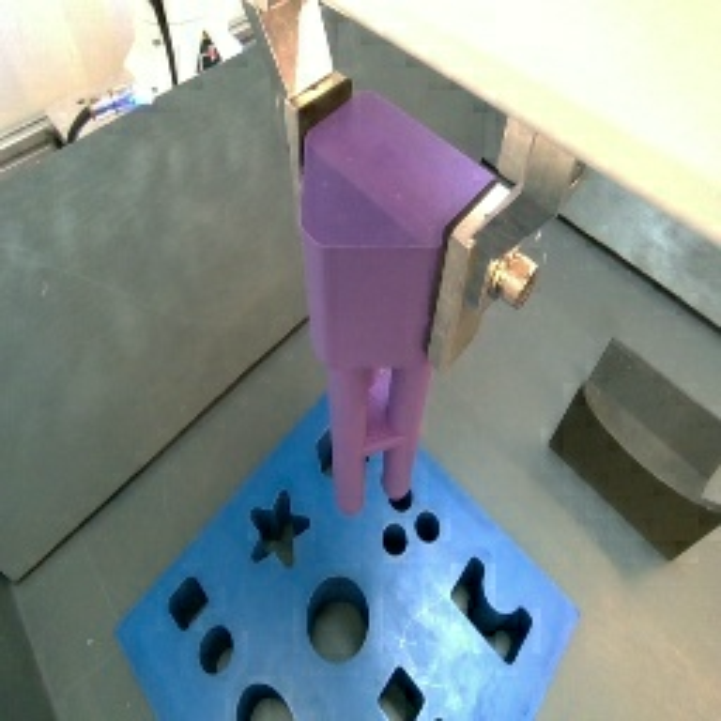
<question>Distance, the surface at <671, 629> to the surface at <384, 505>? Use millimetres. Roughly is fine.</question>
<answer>Looks like 240 millimetres.</answer>
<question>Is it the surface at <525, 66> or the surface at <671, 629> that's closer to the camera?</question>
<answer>The surface at <525, 66> is closer.</answer>
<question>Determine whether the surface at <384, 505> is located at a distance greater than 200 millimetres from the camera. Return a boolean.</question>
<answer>True</answer>
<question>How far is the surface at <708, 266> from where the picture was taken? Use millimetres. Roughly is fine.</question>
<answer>Roughly 472 millimetres from the viewpoint.</answer>
